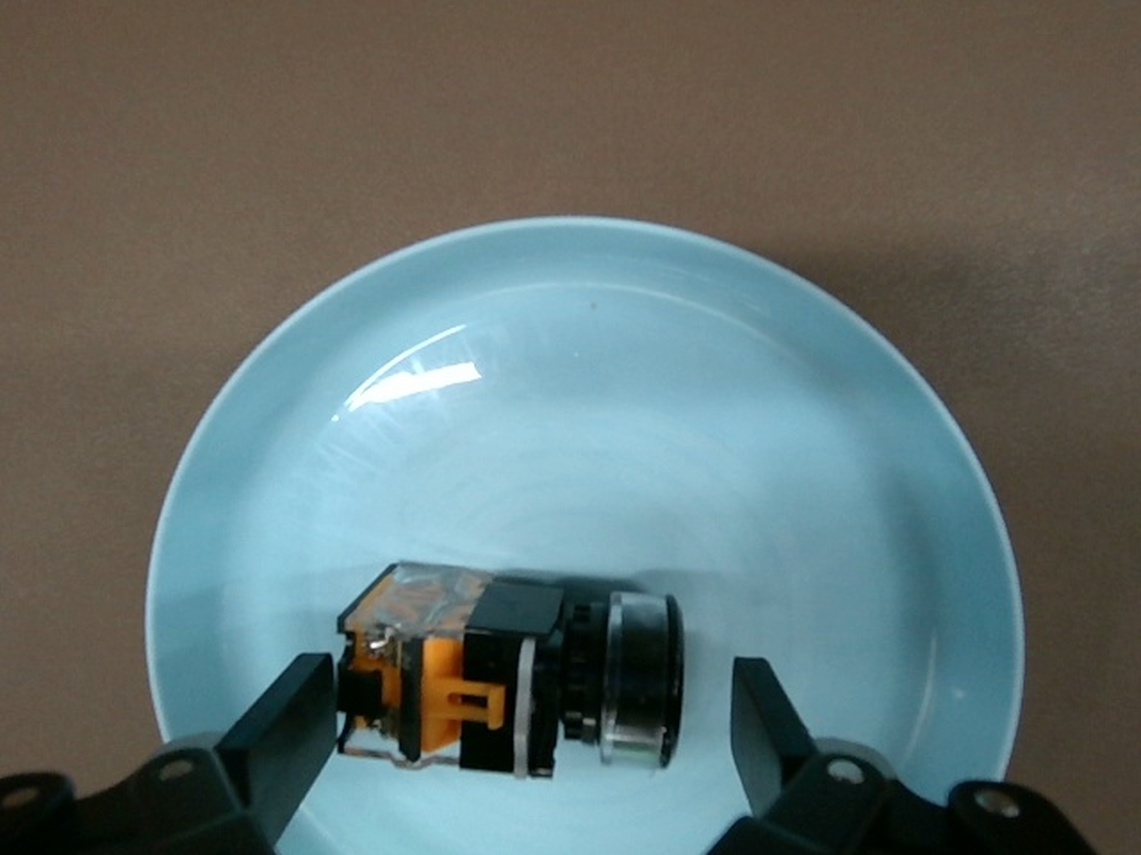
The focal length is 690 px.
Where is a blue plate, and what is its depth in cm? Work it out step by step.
Location: (619, 399)
Opposite edges: (157, 537), (1006, 537)
Size in the image = 1006 - 157 = 849 px
Actual size ~ 17.4 cm
Distance = focal length * actual size / size in the image = 690 * 17.4 / 849 = 14.1 cm
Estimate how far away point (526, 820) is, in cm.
16.7
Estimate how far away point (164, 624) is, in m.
0.150
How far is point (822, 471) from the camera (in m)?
0.147
